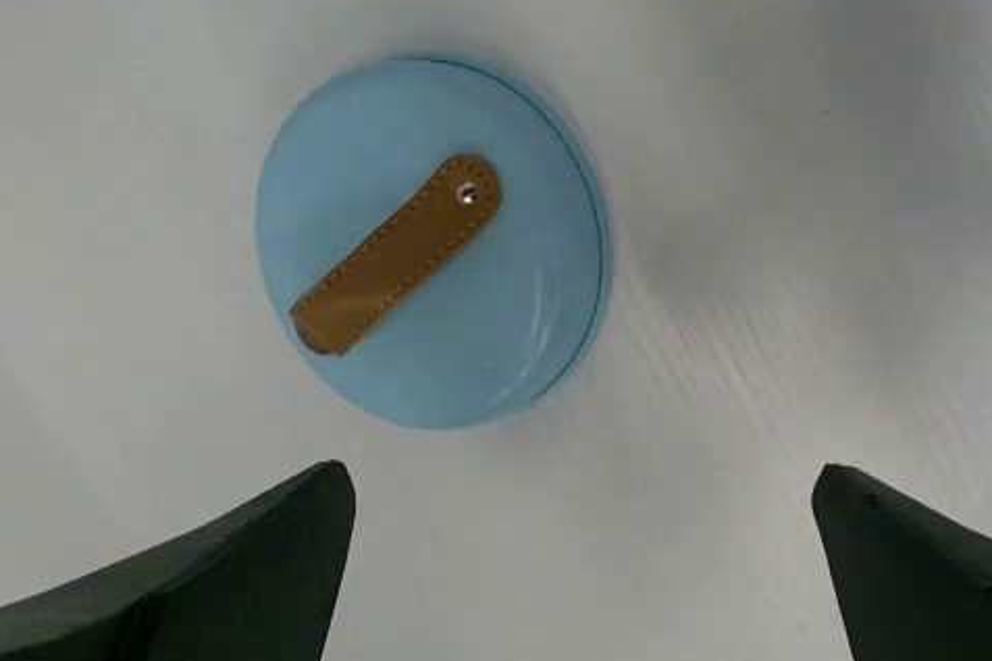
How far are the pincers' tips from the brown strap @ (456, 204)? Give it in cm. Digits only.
9.2
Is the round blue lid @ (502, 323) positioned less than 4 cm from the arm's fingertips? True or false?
False.
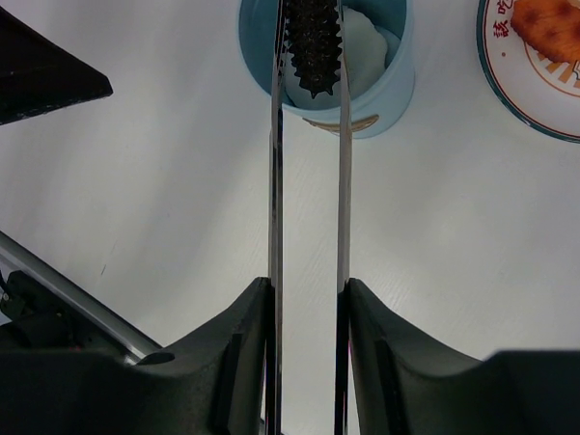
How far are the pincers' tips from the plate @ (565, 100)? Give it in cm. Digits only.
29.6
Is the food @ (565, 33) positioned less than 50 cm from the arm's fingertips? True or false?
True.
